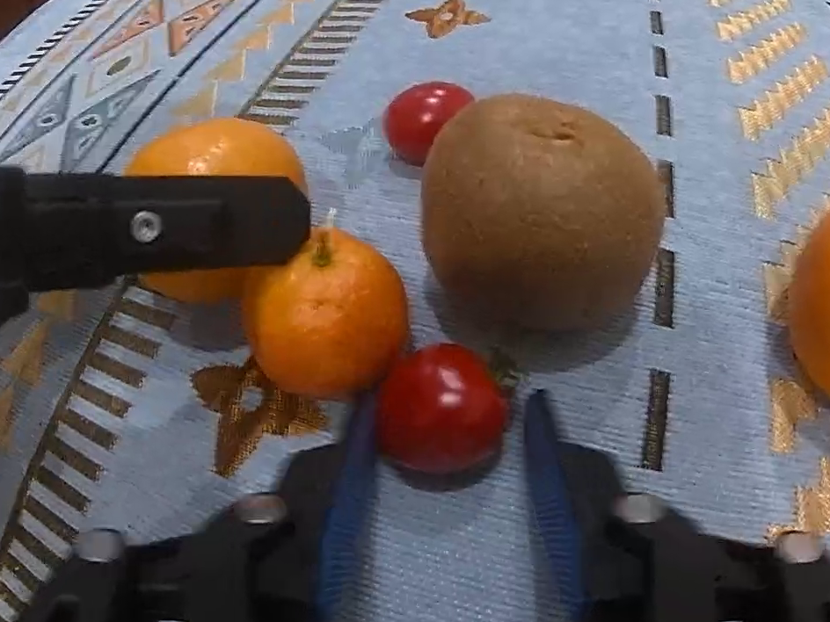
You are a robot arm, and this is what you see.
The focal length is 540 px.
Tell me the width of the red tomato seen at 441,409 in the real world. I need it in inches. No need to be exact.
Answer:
That'd be about 1 in.
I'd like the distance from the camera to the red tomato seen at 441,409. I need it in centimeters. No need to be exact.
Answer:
11 cm, roughly.
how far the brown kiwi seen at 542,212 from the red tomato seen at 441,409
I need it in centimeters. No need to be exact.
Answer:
Just about 4 cm.
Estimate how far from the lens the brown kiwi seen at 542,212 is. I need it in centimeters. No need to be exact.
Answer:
Roughly 11 cm from the viewpoint.
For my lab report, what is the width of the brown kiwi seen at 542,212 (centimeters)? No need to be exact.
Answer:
Maybe 5 cm.
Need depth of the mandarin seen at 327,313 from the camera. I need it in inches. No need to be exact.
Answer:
Somewhere near 4 in.
